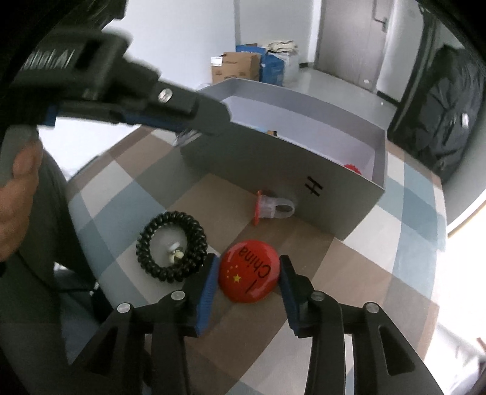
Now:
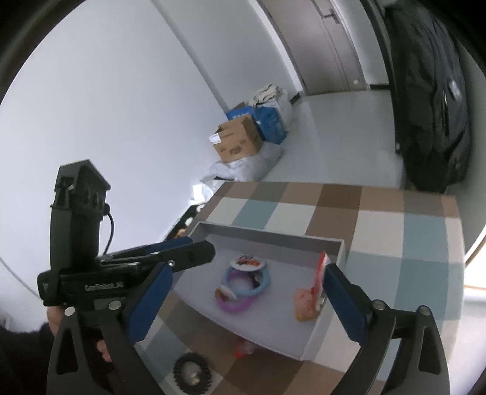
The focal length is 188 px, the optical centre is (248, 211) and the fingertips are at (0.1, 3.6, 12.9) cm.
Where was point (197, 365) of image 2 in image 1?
[183, 231]
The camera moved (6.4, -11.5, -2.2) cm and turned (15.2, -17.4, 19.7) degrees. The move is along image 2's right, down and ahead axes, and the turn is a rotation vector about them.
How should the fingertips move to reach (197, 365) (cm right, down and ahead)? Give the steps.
Same point in image 1: (183, 231)
Lens distortion: too large to triangulate
Estimated depth ≈ 15.5 cm
Right of the camera ≈ -5.8 cm
Down from the camera ≈ 17.7 cm
Offset = (right, down, depth) − fingertips = (-5.8, 17.7, 15.5) − (0.1, 3.6, 12.9) = (-5.9, 14.1, 2.6) cm
Between the fingers? no
